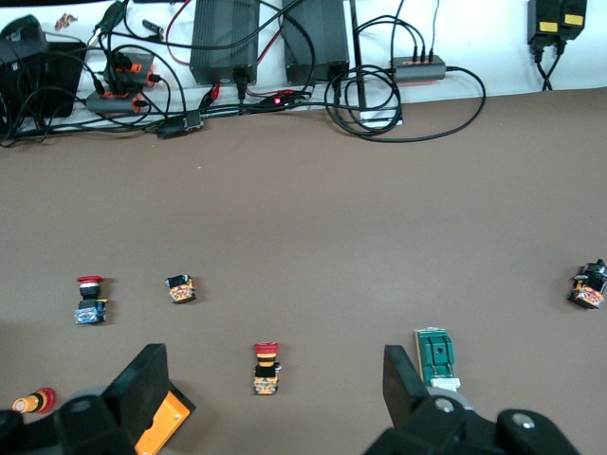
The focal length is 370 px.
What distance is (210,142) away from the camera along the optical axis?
2.282 ft

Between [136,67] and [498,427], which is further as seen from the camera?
[136,67]

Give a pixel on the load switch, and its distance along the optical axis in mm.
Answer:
[438,356], 533 mm

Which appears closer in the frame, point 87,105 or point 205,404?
point 205,404

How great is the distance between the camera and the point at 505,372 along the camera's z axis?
56.7 centimetres

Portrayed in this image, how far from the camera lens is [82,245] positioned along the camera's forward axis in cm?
65.7

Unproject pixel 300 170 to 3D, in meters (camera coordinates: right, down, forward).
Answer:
(-0.011, -0.113, 0.671)

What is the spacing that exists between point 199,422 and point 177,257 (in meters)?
0.27

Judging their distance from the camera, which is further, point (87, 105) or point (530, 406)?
point (87, 105)

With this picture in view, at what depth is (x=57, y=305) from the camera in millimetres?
631

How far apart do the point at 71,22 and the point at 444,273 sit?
92.0 centimetres

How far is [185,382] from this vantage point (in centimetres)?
58.7

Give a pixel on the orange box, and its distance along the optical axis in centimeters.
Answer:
(164,425), 51.4 centimeters

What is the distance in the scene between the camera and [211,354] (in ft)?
1.96

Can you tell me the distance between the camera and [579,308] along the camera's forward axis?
23.01 inches

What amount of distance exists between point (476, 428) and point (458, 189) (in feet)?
1.98

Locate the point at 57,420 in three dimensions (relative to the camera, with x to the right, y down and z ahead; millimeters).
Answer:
(-68, 52, 100)

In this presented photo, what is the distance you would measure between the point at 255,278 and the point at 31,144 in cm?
52.7

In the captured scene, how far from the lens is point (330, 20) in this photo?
69.3 centimetres

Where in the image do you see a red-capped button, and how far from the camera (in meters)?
(267, 366), 0.562 meters
